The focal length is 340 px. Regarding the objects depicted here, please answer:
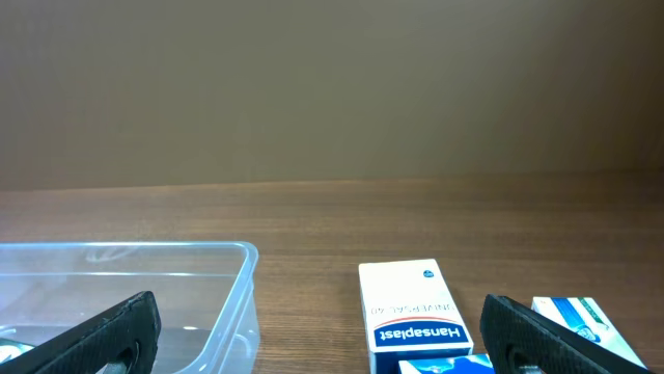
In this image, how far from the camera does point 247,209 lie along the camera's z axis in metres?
0.56

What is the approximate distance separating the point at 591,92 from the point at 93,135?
877 mm

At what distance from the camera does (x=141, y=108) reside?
59.6 centimetres

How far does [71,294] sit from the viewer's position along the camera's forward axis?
32.9 cm

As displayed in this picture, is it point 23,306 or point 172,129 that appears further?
point 172,129

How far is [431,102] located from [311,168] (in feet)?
0.79

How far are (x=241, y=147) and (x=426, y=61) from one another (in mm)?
352

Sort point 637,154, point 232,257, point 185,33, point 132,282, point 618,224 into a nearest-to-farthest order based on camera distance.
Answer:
point 232,257
point 132,282
point 618,224
point 185,33
point 637,154

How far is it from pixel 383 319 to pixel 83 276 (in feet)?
0.92

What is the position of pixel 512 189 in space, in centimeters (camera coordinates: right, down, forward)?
(30.7, 0.6, 56.1)

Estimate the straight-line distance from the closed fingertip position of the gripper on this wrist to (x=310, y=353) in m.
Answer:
0.24

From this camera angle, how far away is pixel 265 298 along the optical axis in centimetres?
36.8

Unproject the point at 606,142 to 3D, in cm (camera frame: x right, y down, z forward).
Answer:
(48.5, -7.5, 58.2)

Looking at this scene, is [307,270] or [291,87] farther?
[291,87]

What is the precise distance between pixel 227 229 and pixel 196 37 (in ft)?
1.02

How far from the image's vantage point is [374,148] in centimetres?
60.8

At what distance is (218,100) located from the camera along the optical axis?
58.2cm

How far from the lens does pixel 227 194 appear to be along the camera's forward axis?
612mm

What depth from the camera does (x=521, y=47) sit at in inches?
20.51

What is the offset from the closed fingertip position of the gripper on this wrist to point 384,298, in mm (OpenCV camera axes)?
(51, 68, 211)

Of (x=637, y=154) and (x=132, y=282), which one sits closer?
(x=132, y=282)

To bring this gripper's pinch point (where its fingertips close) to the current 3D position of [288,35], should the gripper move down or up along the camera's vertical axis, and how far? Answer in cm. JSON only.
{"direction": "up", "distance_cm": 27.1}

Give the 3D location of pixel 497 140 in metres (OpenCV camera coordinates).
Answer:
(0.297, -0.079, 0.591)

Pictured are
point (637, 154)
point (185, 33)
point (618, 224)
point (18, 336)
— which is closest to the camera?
point (18, 336)

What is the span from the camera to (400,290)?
31.4 centimetres

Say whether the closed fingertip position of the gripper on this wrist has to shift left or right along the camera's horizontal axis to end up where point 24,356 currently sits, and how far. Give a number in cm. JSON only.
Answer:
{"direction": "left", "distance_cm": 5.4}

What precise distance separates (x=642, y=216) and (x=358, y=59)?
46.8 centimetres
